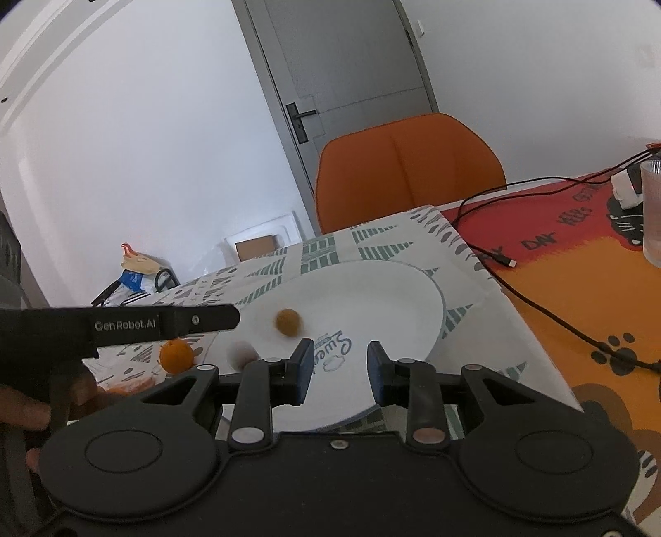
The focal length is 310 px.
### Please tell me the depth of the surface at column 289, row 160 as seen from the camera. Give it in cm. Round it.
163 centimetres

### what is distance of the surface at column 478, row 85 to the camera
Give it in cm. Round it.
99 centimetres

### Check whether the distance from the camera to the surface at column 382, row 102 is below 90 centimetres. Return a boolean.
false

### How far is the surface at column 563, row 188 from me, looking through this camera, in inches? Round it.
17 inches

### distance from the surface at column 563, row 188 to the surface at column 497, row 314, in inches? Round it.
15 inches

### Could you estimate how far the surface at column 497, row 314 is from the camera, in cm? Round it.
22 centimetres

